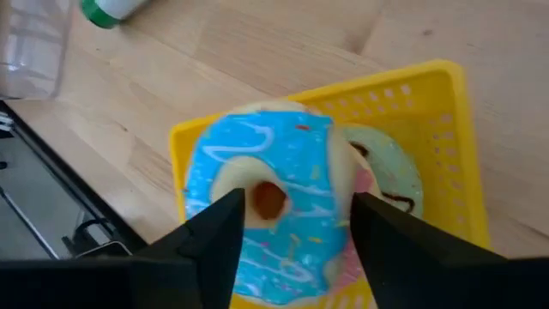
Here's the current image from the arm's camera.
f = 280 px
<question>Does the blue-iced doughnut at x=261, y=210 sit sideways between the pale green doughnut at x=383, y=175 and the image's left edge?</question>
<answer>yes</answer>
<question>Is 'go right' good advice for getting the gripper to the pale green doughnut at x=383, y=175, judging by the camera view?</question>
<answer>yes</answer>
